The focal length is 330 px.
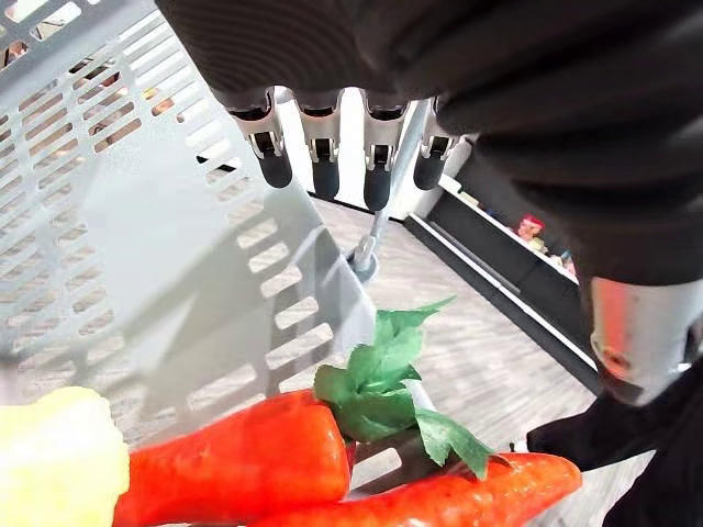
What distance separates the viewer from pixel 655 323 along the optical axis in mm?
87

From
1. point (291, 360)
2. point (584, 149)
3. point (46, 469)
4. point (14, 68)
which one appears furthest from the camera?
point (14, 68)

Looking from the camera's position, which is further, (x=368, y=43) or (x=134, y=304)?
(x=134, y=304)

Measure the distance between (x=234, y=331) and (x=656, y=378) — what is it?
0.584ft

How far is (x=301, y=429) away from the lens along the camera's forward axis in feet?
0.46

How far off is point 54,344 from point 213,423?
0.12 meters

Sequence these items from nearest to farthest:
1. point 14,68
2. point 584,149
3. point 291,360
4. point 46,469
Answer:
point 584,149 < point 46,469 < point 291,360 < point 14,68

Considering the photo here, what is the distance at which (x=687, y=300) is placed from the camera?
0.08m

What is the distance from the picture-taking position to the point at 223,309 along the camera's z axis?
18.3 cm

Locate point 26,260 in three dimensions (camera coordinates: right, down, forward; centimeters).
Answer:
(-20.9, -0.8, 20.7)

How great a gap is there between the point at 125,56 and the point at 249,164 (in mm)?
144

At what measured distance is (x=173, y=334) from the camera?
181 millimetres

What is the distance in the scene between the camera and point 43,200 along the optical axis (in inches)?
8.62

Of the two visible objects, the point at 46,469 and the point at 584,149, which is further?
the point at 46,469

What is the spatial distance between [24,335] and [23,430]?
12.1 centimetres

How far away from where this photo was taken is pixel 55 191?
0.723 feet

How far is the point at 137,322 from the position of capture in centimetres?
18.6

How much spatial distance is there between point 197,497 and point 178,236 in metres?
0.14

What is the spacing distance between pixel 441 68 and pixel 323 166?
0.410 feet

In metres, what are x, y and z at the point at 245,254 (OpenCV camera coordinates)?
(-0.067, -0.011, 0.192)

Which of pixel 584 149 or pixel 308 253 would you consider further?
pixel 308 253

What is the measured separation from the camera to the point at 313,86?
3.72 inches

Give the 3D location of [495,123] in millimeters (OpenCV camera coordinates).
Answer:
(25, -28, 62)
